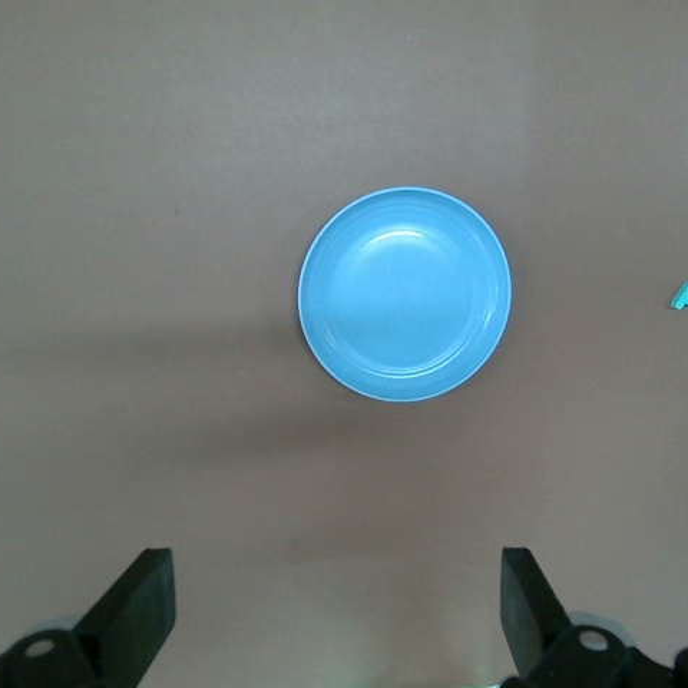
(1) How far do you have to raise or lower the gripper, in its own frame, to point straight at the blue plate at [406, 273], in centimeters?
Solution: up: 10.3 centimeters
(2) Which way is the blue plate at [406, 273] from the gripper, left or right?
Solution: right
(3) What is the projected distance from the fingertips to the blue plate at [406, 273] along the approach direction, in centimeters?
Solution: 36.8 centimeters
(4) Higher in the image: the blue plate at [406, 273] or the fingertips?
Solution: the blue plate at [406, 273]
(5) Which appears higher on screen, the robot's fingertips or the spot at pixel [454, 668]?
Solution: the robot's fingertips
